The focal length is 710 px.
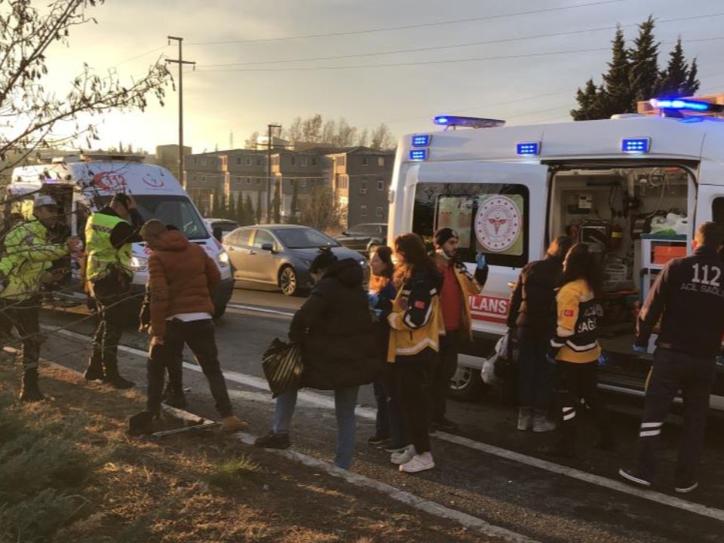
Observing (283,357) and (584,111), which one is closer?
(283,357)

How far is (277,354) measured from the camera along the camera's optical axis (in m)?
4.84

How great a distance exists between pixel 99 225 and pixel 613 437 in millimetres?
4617

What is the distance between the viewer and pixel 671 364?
14.6ft

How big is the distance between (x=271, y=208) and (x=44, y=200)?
70.9 metres

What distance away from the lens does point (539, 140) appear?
625 centimetres

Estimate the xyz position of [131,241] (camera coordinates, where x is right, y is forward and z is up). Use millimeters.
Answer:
(-1815, 5751, 236)

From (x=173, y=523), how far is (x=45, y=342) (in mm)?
2136

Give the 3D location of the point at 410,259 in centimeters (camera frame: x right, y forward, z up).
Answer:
(35, 501, 8)

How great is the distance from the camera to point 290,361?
4.78 m

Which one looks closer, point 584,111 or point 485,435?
point 485,435

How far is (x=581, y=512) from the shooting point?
4300 mm

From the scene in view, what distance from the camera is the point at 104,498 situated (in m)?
4.07

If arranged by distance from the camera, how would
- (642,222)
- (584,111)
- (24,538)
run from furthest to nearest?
1. (584,111)
2. (642,222)
3. (24,538)

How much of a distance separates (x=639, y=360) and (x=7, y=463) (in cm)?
455

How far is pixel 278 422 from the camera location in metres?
5.15

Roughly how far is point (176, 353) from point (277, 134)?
67.2m

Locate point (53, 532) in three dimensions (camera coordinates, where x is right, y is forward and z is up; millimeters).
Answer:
(-1393, 3322, -1186)

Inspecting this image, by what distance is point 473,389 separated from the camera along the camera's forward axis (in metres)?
6.89

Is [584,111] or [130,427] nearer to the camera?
[130,427]

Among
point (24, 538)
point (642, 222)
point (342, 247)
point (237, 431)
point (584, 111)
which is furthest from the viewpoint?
point (584, 111)

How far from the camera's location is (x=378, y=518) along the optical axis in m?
4.00

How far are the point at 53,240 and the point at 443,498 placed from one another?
3.08 metres
